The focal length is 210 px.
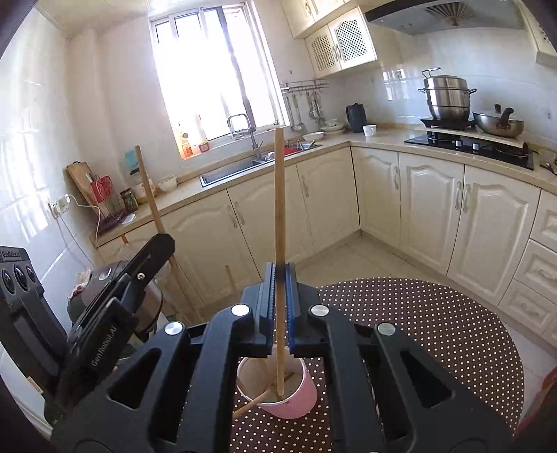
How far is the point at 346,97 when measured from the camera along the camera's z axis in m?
1.832

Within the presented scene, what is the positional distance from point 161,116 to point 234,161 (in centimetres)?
68.6

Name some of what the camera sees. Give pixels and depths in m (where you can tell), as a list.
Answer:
- steel steamer pot (448,98)
- brown polka-dot cloth (434,331): 0.244 m
- sink (240,166)
- pink cup (300,399)

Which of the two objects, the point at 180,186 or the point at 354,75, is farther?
the point at 354,75

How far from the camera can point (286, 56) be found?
1.533 m

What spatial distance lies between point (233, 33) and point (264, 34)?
0.960ft

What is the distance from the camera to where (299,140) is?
170.7 cm

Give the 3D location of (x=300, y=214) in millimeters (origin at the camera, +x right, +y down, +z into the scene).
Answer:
(135, 0, 1352)

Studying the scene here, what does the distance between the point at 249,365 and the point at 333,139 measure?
5.012 ft

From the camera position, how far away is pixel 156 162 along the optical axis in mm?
1384

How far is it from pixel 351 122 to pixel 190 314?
1889 millimetres

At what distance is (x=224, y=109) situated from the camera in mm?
1584

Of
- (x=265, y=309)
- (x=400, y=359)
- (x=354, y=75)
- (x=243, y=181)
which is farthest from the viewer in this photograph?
(x=354, y=75)

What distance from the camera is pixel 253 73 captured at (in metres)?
1.606

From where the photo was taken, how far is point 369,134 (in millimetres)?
1341

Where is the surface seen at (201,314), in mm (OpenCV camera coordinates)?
(-515, 658, 1248)

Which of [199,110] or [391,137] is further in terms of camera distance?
[199,110]

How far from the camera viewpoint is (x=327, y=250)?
156.4 centimetres
